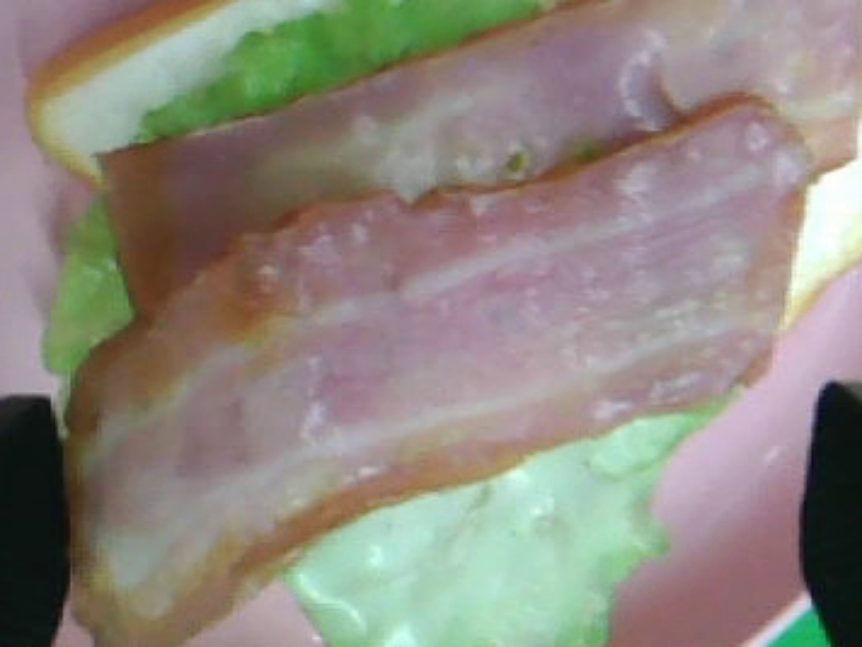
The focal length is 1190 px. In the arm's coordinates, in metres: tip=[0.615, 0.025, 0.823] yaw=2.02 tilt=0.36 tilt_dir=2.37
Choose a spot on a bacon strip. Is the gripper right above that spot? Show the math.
Bacon strip: at (376, 352)
Spot straight below the gripper: (328, 334)
Gap right in the picture ≈ 0.008 m
Gap up in the picture ≈ -0.005 m
Picture right, in the arm's axes = (cos(yaw), sin(yaw)) = (cos(2.02), sin(2.02)) = (-0.434, 0.901)
Picture up, in the arm's axes = (-sin(yaw), cos(yaw)) = (-0.901, -0.434)
Move = gap right · picture right + gap up · picture up = 0.008 · (-0.434, 0.901) + (-0.005) · (-0.901, -0.434) = (0.001, 0.009) m
Goal = tip + move = (0.615, 0.025) + (0.001, 0.009) = (0.616, 0.034) m
Distance to move = √(0.001² + 0.009²) = 0.009 m
Lined up (within 0.02 m)? 0.009 < 0.02, so yes
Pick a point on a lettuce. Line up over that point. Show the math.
Lettuce: at (456, 594)
Spot straight below the gripper: (328, 334)
Gap right in the picture ≈ 0.021 m
Gap up in the picture ≈ -0.046 m
Picture right, in the arm's axes = (cos(yaw), sin(yaw)) = (cos(2.02), sin(2.02)) = (-0.434, 0.901)
Picture up, in the arm's axes = (-sin(yaw), cos(yaw)) = (-0.901, -0.434)
Move = gap right · picture right + gap up · picture up = 0.021 · (-0.434, 0.901) + (-0.046) · (-0.901, -0.434) = (0.032, 0.039) m
Goal = tip + move = (0.615, 0.025) + (0.032, 0.039) = (0.647, 0.064) m
Distance to move = √(0.032² + 0.039²) = 0.050 m
Lined up before the move (within 0.02 m)? 0.050 ≥ 0.02, so no
